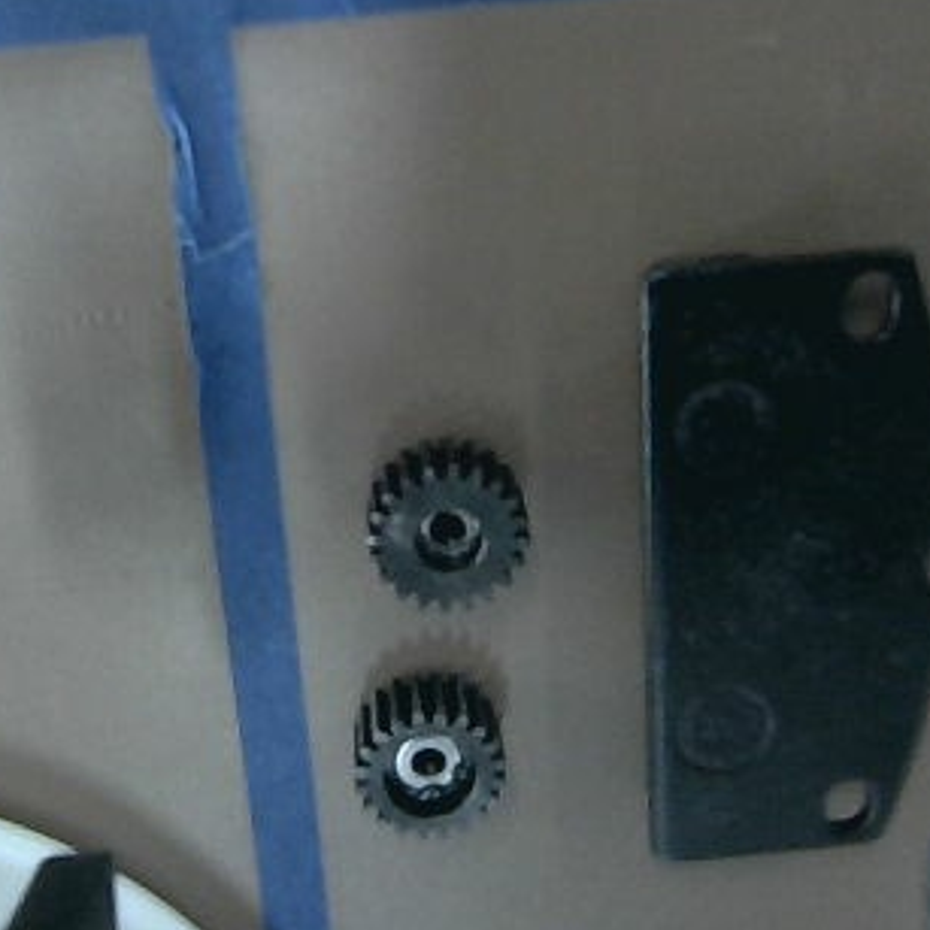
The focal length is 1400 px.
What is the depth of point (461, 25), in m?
0.174
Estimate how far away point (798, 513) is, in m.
0.187
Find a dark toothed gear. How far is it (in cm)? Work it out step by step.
Pixel: (443, 507)
Edges: (409, 448), (482, 595)
Apparent size = sqrt((482 - 409)**2 + (595 - 448)**2) = 164 px
Real size ~ 2.2 cm
Depth = focal length * real size / apparent size = 1400 * 2.2 / 164 = 18.8 cm
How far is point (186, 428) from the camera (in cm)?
19.1
